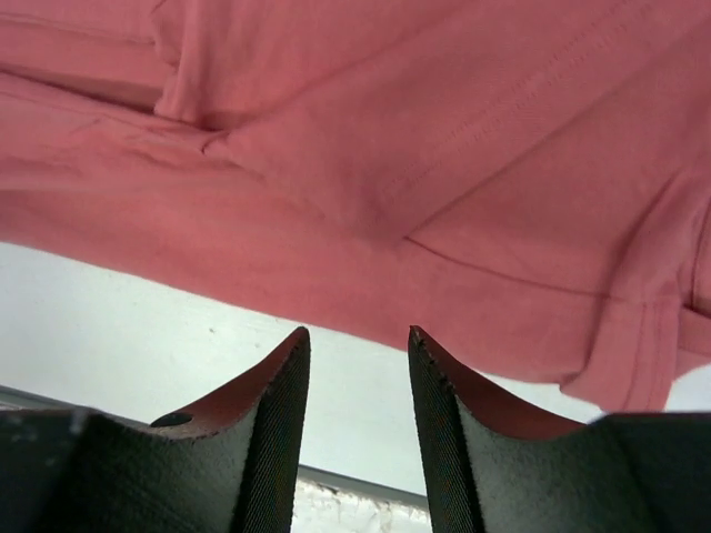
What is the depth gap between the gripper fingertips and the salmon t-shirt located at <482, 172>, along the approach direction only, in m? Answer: 0.070 m
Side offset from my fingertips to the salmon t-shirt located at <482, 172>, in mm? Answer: right 52 mm
